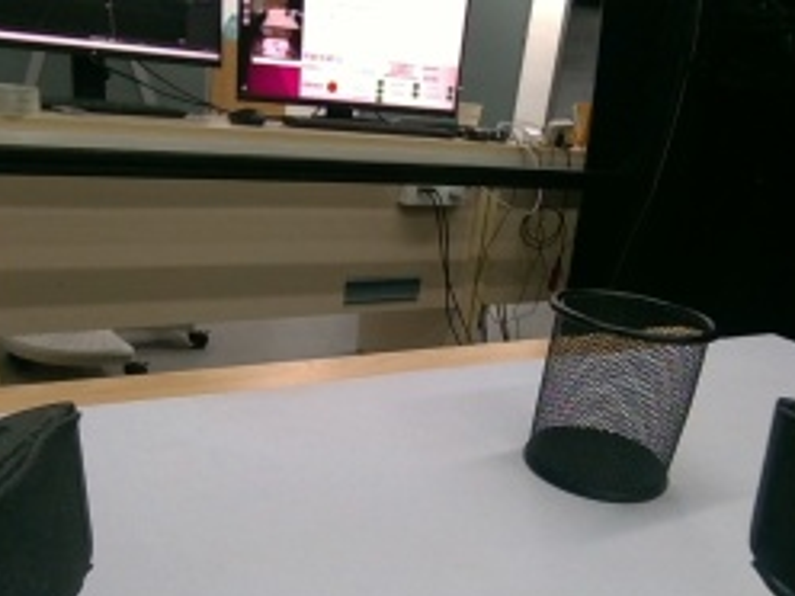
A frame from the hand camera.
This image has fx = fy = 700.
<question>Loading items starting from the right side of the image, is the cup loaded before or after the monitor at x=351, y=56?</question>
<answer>before</answer>
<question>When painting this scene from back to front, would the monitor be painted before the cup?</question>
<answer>yes</answer>
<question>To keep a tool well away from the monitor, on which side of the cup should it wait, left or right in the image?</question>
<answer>right</answer>
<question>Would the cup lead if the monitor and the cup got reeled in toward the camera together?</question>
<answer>yes</answer>
